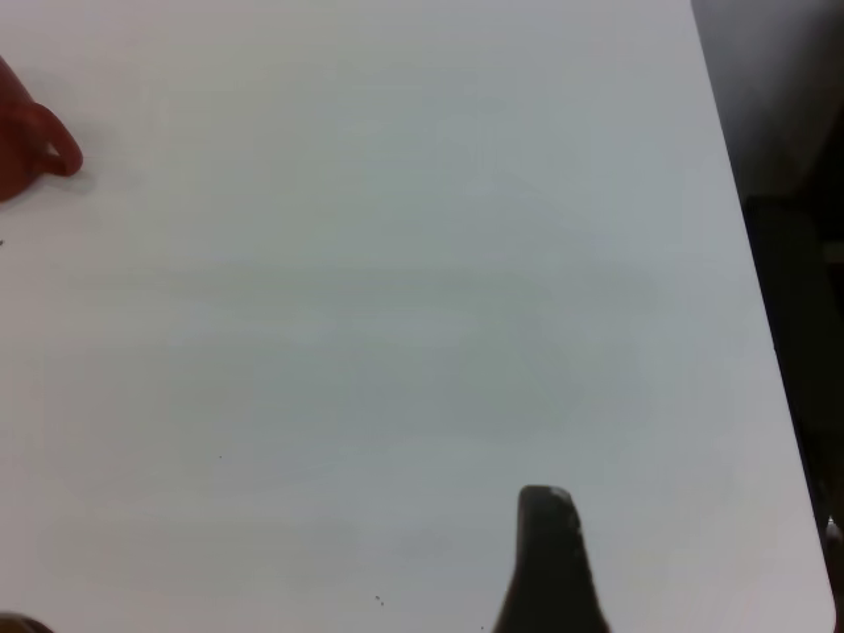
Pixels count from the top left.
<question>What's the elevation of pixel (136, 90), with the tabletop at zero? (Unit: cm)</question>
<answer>0 cm.</answer>
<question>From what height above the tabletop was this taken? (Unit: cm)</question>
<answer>46 cm.</answer>
